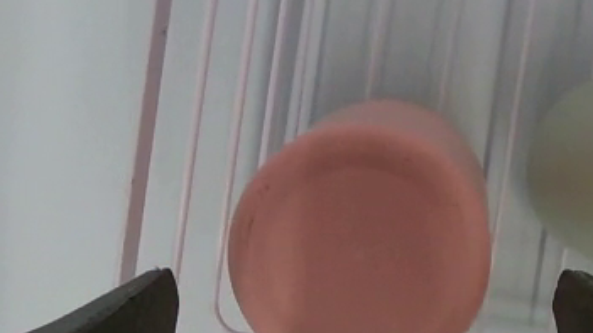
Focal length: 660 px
the depth move for the rack at column 264, row 4 to reach the salmon cup, relative to the camera, is closer
The gripper backs away from the rack at column 264, row 4 by moving to the right.
the on-screen vertical direction for getting the salmon cup to the rack at column 264, row 4 is up
The salmon cup lies, in relation to the rack at column 264, row 4, on the right side of it in the image.
